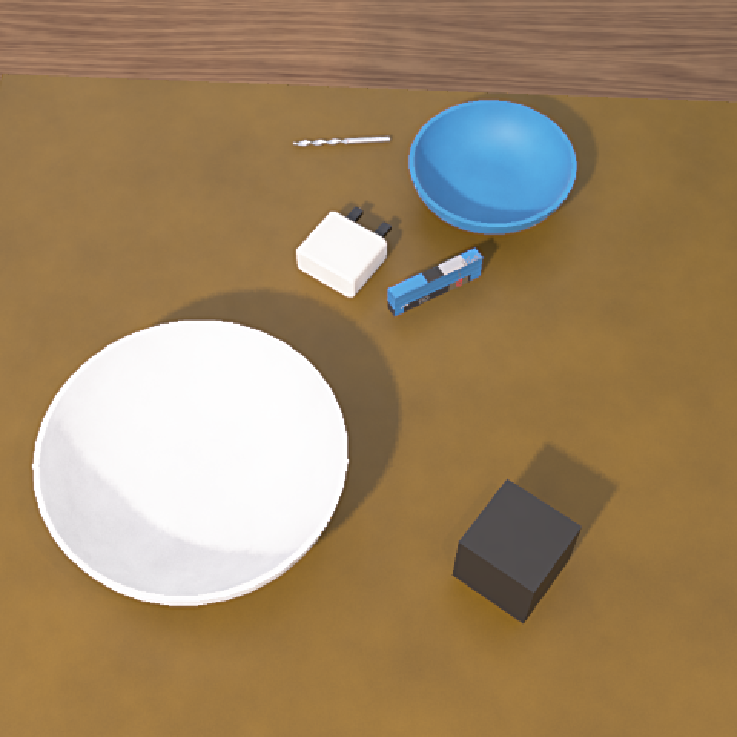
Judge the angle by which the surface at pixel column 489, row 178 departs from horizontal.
Roughly 0 deg

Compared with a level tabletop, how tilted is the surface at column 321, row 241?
Roughly 1 deg

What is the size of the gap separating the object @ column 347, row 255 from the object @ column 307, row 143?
Roughly 2.5 in

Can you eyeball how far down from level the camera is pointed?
Roughly 59 deg

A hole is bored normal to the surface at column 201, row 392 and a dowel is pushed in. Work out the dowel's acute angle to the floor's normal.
Roughly 38 deg

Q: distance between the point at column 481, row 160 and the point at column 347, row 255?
Roughly 5.1 in

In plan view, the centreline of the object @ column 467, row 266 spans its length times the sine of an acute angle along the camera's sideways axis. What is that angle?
Roughly 59 deg

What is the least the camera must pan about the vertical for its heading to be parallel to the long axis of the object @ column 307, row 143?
Roughly 86 deg

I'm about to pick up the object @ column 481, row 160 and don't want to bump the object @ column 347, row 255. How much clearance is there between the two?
Roughly 1.0 in

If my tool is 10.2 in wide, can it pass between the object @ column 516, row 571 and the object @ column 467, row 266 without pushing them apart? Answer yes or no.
No

